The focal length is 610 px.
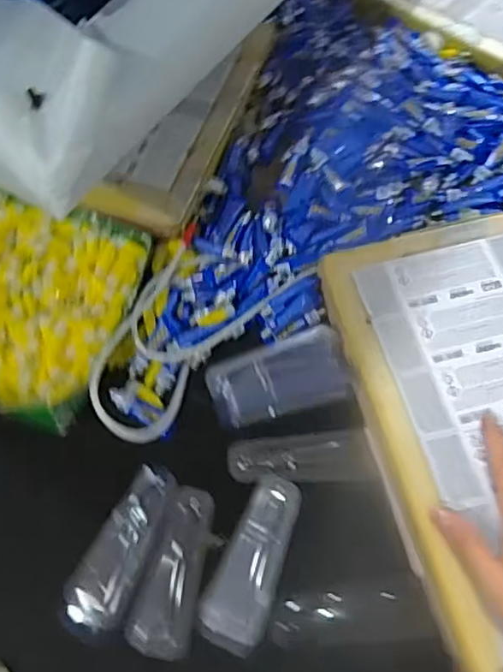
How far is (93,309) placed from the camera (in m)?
0.522

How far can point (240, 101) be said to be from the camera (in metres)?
0.613

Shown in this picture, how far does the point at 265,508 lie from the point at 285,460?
3.9cm

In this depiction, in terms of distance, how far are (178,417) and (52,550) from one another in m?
0.133

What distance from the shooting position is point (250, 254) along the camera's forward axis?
535 mm

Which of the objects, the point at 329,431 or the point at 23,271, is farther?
the point at 23,271

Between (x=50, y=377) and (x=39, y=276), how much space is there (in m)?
0.108

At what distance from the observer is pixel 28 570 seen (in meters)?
0.447

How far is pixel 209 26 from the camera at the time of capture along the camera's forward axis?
472 millimetres

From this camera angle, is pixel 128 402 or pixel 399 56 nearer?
pixel 128 402

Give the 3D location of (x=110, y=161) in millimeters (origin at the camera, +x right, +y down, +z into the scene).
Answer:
(-100, -124, 421)

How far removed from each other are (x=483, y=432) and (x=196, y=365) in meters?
0.226

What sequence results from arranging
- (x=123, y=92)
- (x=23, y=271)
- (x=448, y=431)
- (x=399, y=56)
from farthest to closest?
(x=399, y=56) → (x=23, y=271) → (x=448, y=431) → (x=123, y=92)

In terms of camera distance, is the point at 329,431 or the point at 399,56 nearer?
the point at 329,431

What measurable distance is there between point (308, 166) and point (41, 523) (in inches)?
15.51

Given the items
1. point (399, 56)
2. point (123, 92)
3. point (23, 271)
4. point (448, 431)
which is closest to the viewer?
point (123, 92)

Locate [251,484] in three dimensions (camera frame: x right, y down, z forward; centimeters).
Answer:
(0.0, 11.2, 46.9)

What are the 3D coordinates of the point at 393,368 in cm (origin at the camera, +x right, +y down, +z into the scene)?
(10.9, 2.4, 47.0)

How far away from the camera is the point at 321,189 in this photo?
22.72 inches

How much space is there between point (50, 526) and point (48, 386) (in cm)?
10.5

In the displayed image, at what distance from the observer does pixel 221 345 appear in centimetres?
51.7

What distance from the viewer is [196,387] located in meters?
0.506

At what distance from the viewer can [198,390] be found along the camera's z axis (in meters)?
0.504
